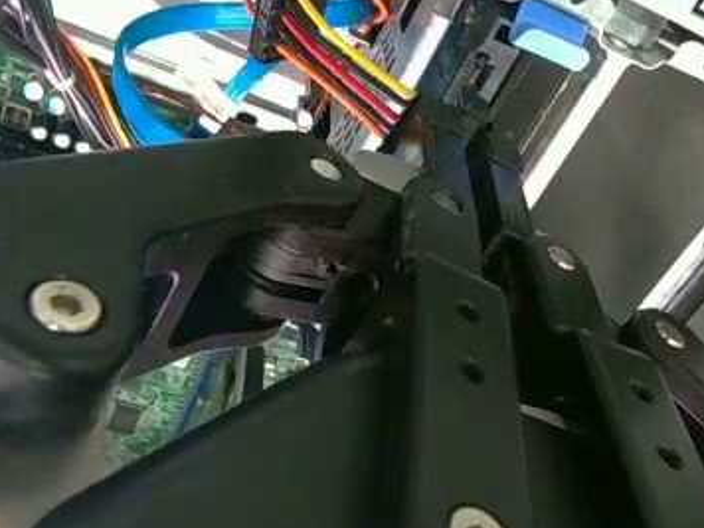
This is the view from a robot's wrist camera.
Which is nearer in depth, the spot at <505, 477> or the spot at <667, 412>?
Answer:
The spot at <505, 477>
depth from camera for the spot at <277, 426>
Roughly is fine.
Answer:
8 cm
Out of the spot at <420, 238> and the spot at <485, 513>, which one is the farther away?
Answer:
The spot at <420, 238>
